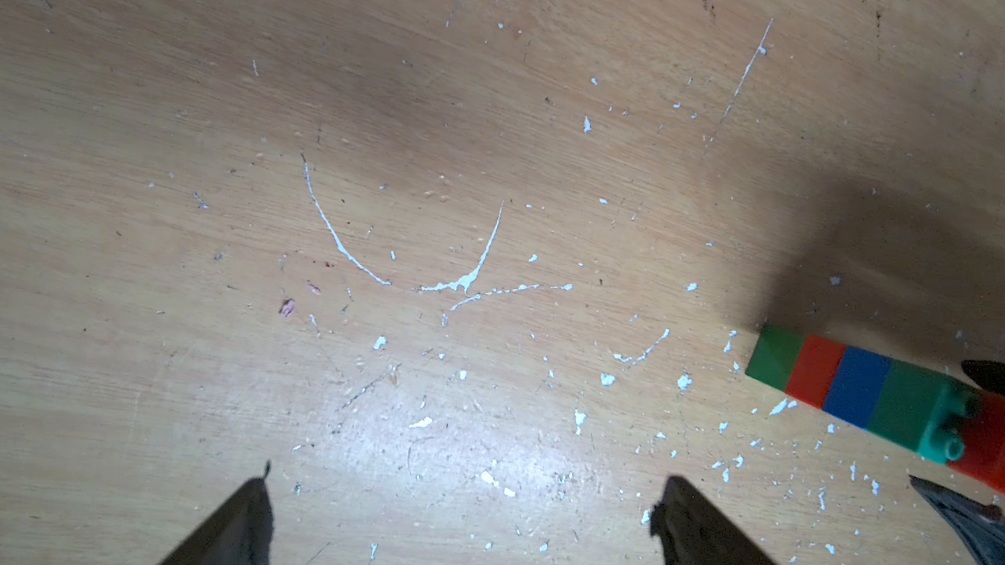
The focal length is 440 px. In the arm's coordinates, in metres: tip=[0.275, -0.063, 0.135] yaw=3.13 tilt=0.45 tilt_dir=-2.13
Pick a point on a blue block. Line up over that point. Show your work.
Blue block: pixel (855, 390)
Going straight down, the gripper lands at: (386, 333)
Gap right in the image ~ 0.202 m
Gap up in the image ~ -0.020 m
Image right, in the arm's axes = (cos(yaw), sin(yaw)) = (cos(3.13), sin(3.13)) = (-1.000, 0.012)
Image up, in the arm's axes = (-sin(yaw), cos(yaw)) = (-0.012, -1.000)
Move = gap right * image right + gap up * image up = 0.202 * (-1.000, 0.012) + (-0.020) * (-0.012, -1.000) = (-0.202, 0.022) m
Target = tip + move = (0.275, -0.063) + (-0.202, 0.022) = (0.073, -0.041) m
Distance to move = sqrt((-0.202)**2 + 0.022**2) = 0.203 m
Lined up before the move (within 0.02 m)? 0.203 >= 0.02, so no
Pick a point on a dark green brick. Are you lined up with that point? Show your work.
Dark green brick: pixel (777, 350)
Going straight down, the gripper lands at: (386, 333)
Gap right in the image ~ 0.220 m
Gap up in the image ~ -0.018 m
Image right, in the arm's axes = (cos(yaw), sin(yaw)) = (cos(3.13), sin(3.13)) = (-1.000, 0.012)
Image up, in the arm's axes = (-sin(yaw), cos(yaw)) = (-0.012, -1.000)
Move = gap right * image right + gap up * image up = 0.220 * (-1.000, 0.012) + (-0.018) * (-0.012, -1.000) = (-0.220, 0.021) m
Target = tip + move = (0.275, -0.063) + (-0.220, 0.021) = (0.055, -0.042) m
Distance to move = sqrt((-0.220)**2 + 0.021**2) = 0.221 m
Lined up (within 0.02 m)? 0.221 >= 0.02, so no
